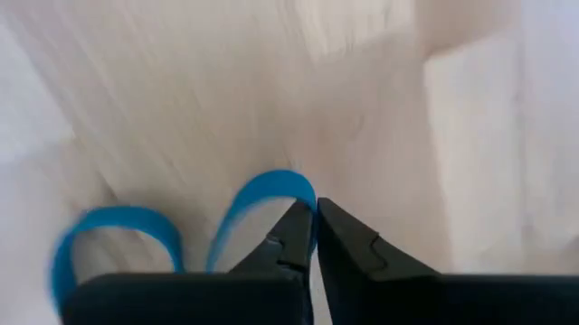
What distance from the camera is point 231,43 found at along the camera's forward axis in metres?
0.11

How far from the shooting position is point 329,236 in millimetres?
83

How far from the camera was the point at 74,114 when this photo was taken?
4.32 inches

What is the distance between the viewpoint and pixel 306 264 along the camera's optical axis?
61 mm

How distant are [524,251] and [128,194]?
208 mm

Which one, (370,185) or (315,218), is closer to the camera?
(315,218)

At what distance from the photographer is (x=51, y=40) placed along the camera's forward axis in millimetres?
101

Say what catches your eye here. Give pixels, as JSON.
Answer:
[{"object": "blue rubber band", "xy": [262, 199]}]

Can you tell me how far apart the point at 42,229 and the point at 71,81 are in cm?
6.3

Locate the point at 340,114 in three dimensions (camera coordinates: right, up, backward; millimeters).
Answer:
(22, 20, -125)

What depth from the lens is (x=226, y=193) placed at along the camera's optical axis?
5.05 inches

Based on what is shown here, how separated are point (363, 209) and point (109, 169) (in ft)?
0.37

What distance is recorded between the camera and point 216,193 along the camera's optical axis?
128 millimetres

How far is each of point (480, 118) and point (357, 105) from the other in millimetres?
61

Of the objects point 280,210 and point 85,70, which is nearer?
point 85,70

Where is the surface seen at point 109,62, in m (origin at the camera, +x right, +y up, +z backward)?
(-0.065, 0.036, -0.106)

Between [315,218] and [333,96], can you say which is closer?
[315,218]

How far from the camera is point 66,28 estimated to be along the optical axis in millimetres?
101
